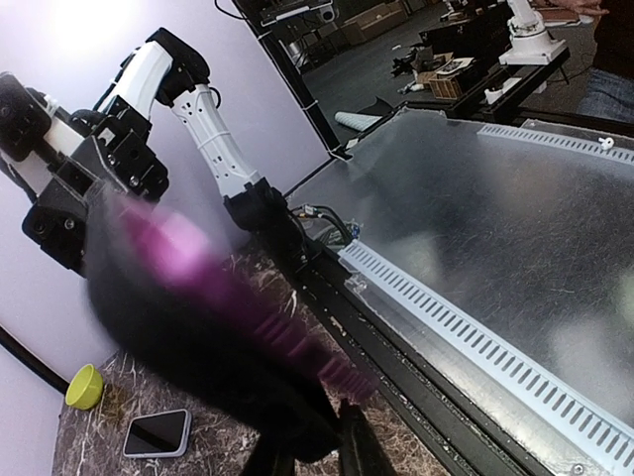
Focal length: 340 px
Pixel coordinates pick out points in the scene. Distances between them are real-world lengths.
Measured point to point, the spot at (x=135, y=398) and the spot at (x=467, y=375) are 56.7 centimeters apart.
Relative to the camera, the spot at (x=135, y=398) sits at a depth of 53.6 centimeters.
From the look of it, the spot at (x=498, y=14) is 255.8 centimeters from the camera.
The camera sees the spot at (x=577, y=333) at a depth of 24.5 centimeters.
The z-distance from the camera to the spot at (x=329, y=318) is 45.4 centimeters.
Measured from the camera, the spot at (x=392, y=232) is 51.3 centimeters away.
